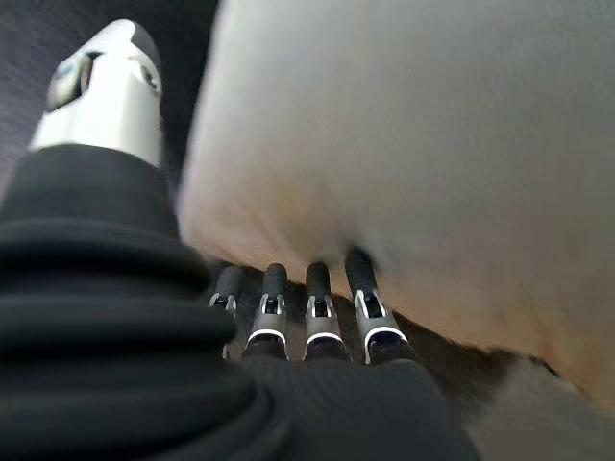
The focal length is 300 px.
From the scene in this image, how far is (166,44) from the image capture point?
489mm

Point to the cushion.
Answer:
(413, 144)

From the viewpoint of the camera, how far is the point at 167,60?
0.496 metres

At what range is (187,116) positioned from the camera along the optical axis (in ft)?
1.728
